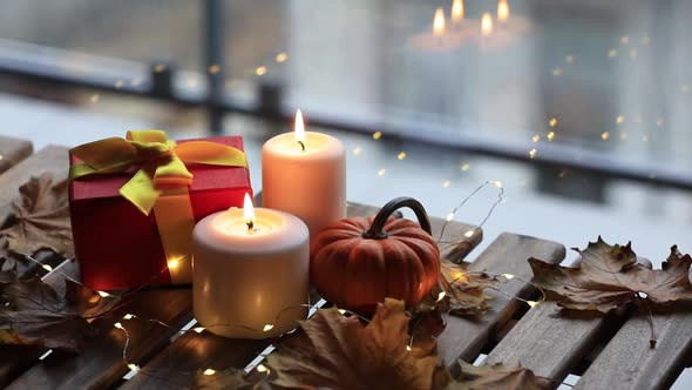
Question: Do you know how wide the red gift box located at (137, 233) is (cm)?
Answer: 12.9 cm.

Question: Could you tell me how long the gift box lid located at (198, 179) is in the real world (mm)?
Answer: 120 mm.

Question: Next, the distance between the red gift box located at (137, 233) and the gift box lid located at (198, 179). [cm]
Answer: 5.7 cm.

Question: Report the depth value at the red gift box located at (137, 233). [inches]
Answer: 49.6 in.

